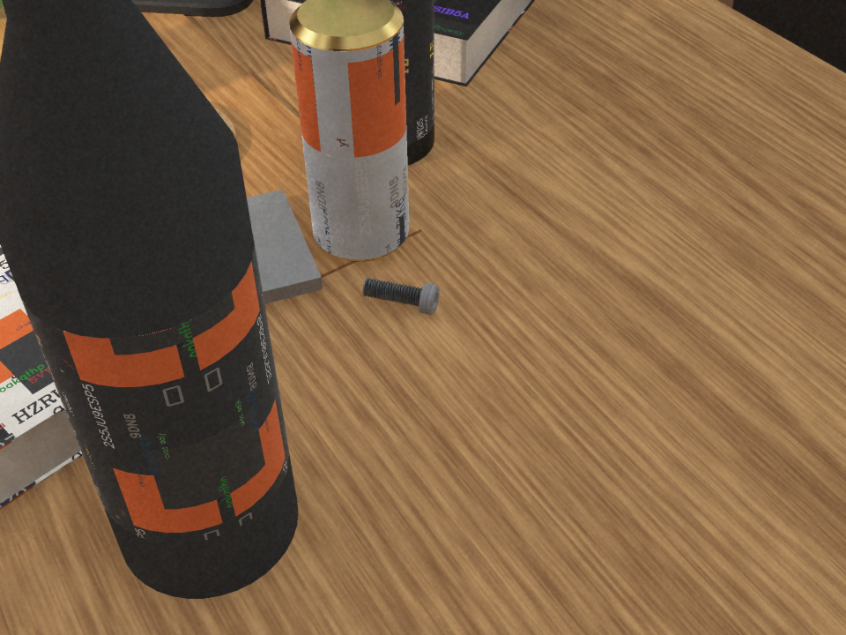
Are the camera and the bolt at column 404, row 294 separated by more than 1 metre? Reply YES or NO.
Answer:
NO
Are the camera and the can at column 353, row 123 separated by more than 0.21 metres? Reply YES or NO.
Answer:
YES
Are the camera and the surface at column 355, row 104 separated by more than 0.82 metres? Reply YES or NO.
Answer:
NO
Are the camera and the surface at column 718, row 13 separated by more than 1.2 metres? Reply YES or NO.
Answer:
NO
